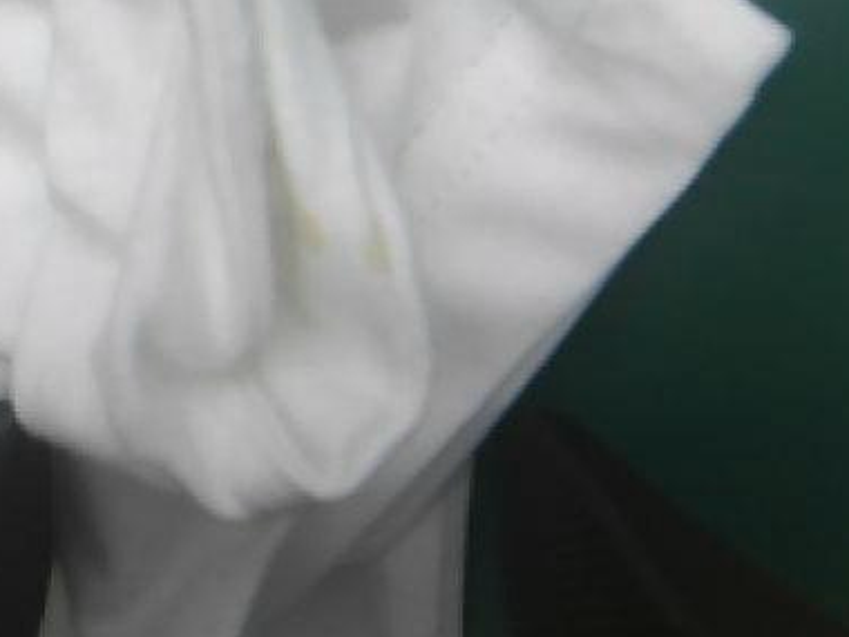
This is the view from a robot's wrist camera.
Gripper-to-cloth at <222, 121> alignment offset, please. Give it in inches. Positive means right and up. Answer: [-0.2, +1.9]
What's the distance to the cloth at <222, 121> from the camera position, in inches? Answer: 3.5
